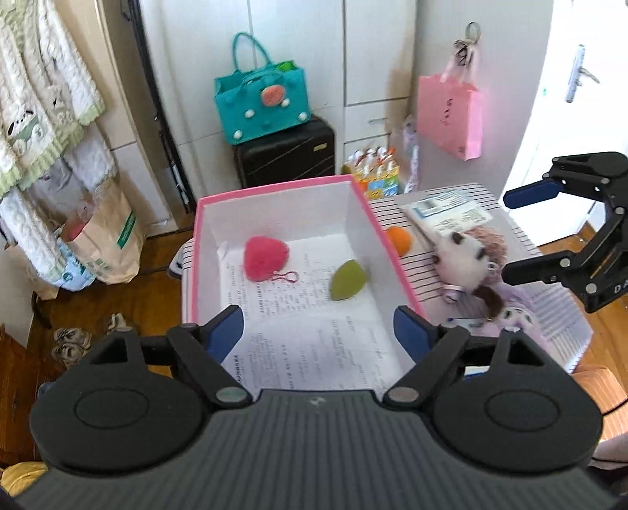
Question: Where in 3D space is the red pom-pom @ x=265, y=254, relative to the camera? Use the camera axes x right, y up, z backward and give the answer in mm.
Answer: [-67, -16, -382]

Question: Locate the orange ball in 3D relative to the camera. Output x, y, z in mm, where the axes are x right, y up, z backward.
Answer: [119, 7, -406]

